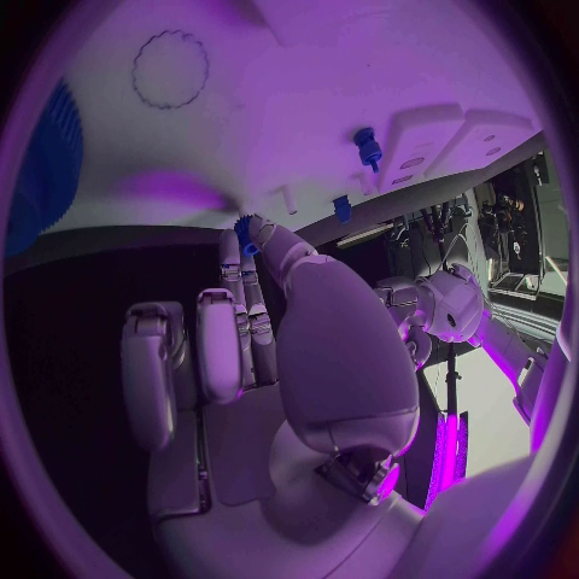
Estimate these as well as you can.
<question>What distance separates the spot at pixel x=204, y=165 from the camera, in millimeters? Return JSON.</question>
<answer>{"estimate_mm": 67}</answer>
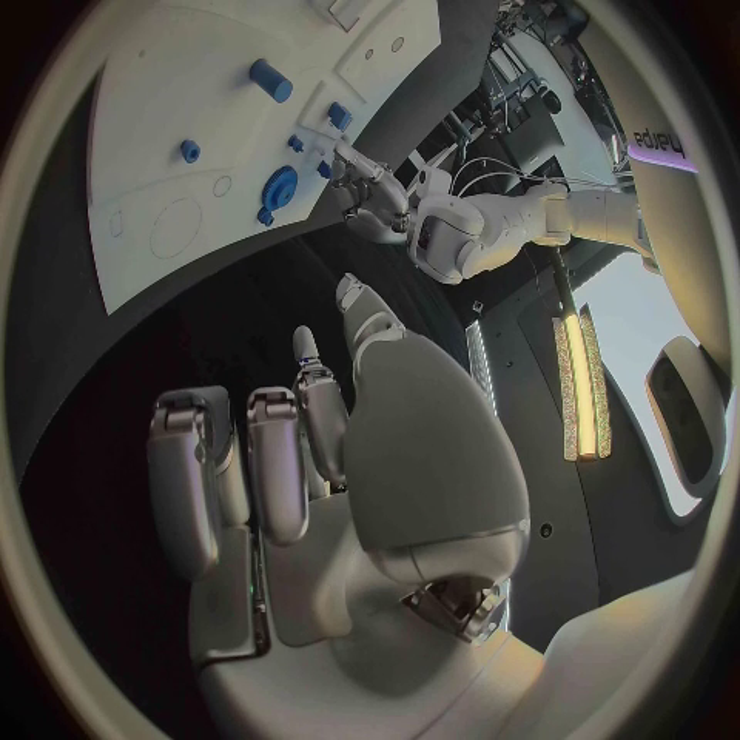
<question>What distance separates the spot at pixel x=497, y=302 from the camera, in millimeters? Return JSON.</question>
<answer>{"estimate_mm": 2540}</answer>
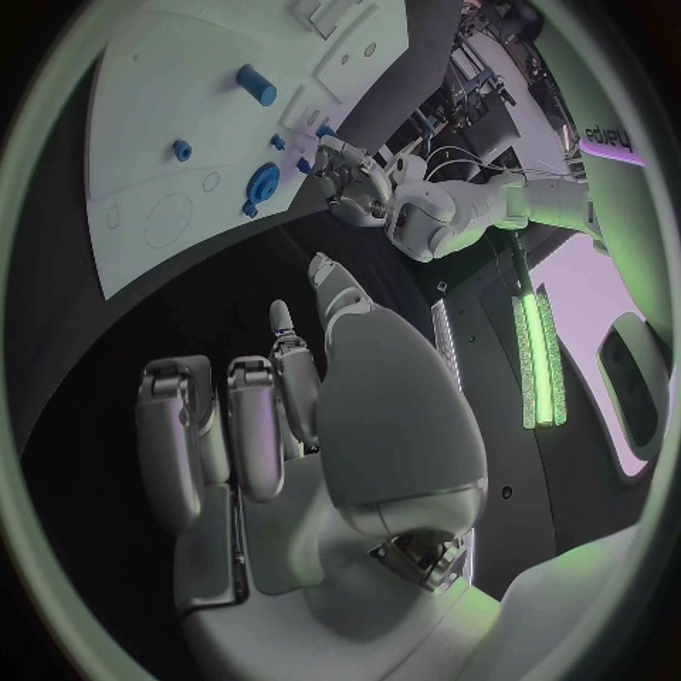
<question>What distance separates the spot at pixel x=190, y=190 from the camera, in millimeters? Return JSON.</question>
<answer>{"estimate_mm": 152}</answer>
